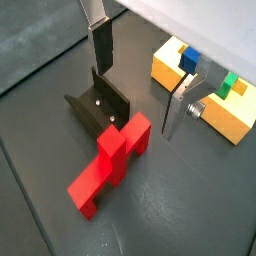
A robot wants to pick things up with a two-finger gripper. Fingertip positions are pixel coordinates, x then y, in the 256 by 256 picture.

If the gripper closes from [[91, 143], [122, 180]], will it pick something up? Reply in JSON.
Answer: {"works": true}

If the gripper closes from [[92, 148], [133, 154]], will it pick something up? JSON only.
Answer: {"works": true}

